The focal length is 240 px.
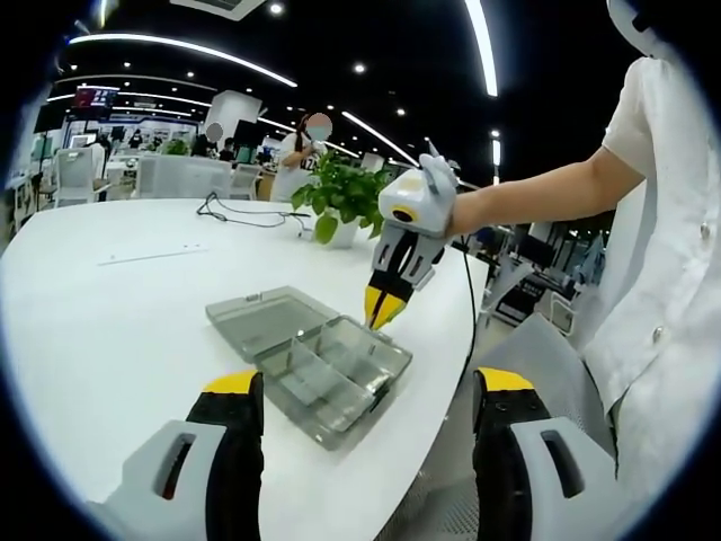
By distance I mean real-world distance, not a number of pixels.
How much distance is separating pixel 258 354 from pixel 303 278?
11.55 inches

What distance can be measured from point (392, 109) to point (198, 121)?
4.565m

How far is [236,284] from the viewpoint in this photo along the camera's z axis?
1.265ft

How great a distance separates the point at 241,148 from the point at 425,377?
394.7 centimetres

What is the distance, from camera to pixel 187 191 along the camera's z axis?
0.857m

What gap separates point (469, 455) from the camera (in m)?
0.190

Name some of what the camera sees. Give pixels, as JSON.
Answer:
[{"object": "box", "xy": [310, 351]}]

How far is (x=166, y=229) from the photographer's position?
1.562ft

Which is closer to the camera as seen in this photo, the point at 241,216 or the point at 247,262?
the point at 247,262

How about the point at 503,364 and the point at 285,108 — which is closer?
the point at 503,364

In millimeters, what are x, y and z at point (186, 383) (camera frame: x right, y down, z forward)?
(-188, 120, 174)

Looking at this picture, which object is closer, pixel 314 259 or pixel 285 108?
pixel 314 259

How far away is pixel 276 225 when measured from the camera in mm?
821

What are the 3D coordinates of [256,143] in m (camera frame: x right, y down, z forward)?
(-1.809, -2.069, 3.227)

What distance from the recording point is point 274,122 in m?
4.813

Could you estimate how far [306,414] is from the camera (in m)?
0.170

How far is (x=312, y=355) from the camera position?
234 mm

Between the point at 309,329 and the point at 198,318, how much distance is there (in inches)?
6.57
